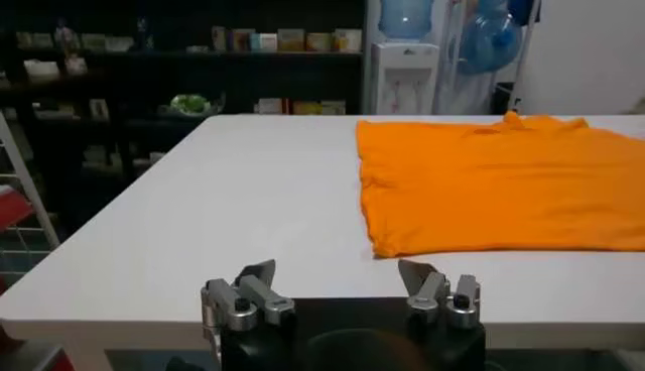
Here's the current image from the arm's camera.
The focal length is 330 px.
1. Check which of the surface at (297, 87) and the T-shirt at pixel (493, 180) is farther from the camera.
The surface at (297, 87)
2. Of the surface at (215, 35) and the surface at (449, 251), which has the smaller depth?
The surface at (449, 251)
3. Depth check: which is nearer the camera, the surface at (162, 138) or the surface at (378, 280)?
The surface at (378, 280)
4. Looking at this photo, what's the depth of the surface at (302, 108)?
~6.6 feet
